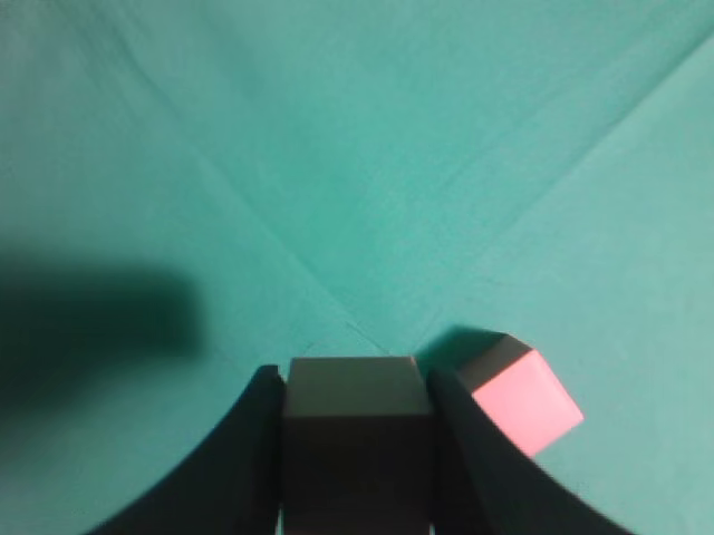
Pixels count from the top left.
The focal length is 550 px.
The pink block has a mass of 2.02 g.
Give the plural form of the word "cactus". The plural of "cactus" is "cacti" or "cactuses".
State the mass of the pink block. The pink block has a mass of 2.02 g.
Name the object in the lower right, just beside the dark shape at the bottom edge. It is a small pink block.
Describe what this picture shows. A dark gripper reaches in from the bottom edge over a creased teal surface, with a small pink block beside it and a blurry shadow on the left.
Estimate depth: the point at (630, 41). Answer in inches. Reply in plain English. The camera sees the point at (630, 41) at a depth of 8.7 in.
Estimate the camera's range to the cloth @ (469, 168). Answer in inches. Reply in plain English. Measured from the camera, the cloth @ (469, 168) is 8.6 in away.
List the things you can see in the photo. pink block, teal cloth, dark gripper
Taking depth into account, what's the distance between the point at (99, 145) and the cloth @ (469, 168), in inches? Reply in plain English. The straight-line distance between the point at (99, 145) and the cloth @ (469, 168) is 5.7 in.
